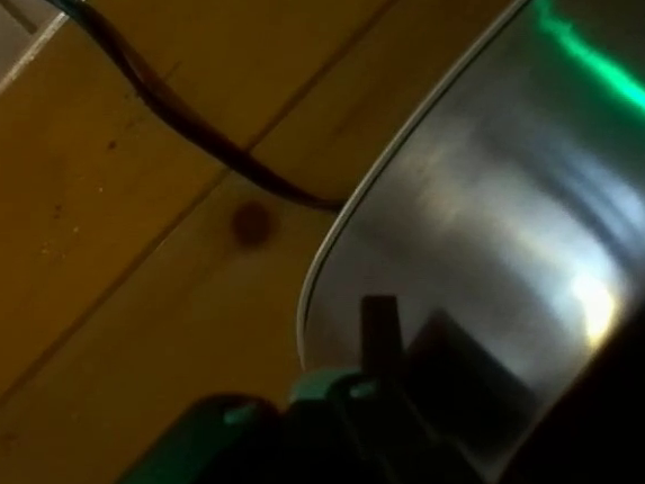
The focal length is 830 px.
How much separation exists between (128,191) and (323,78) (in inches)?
3.42

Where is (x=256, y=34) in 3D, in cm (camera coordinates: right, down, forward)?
(-2.4, -7.6, 30.2)

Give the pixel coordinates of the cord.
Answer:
(185,122)

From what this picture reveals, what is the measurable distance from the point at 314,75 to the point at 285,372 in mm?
120

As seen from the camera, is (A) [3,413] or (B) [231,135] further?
(A) [3,413]

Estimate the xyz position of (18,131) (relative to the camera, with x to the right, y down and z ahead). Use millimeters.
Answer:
(-114, -42, 317)

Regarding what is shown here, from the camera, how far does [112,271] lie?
331 millimetres

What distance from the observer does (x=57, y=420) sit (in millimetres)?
351

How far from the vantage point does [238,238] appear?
0.32 m

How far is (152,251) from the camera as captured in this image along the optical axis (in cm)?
32.8

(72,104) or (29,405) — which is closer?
(72,104)

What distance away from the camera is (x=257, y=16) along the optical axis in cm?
30.1

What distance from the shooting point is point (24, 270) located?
13.08 inches

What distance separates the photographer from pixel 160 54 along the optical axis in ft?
1.01

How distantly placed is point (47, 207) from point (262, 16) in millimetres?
111

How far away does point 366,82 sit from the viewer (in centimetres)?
30.5

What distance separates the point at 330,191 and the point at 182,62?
0.07 m
